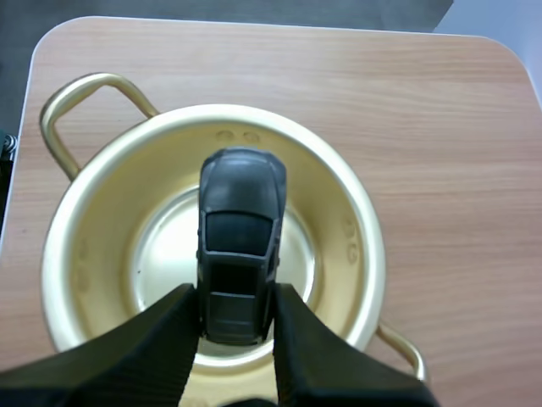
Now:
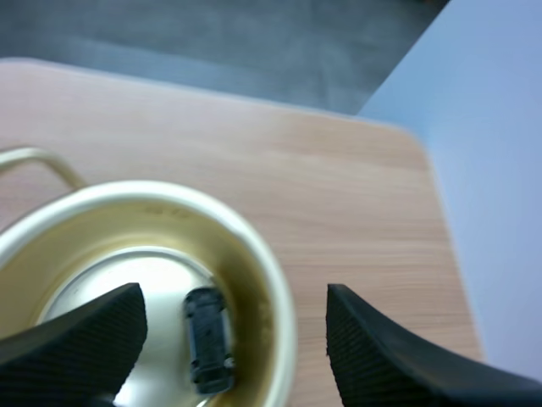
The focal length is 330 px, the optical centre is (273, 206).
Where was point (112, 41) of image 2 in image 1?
hidden
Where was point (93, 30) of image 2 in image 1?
hidden
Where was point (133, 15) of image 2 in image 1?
[160, 13]
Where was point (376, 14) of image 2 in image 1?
out of view
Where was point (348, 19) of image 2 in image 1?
out of view
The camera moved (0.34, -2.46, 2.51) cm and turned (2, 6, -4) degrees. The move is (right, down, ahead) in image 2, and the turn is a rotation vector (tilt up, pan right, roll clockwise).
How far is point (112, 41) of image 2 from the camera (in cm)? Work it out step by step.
Same point in image 1: hidden, so can't triangulate
Estimated depth ~ 107.5 cm
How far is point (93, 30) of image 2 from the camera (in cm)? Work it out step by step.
Same point in image 1: hidden, so can't triangulate
Estimated depth ~ 106.9 cm
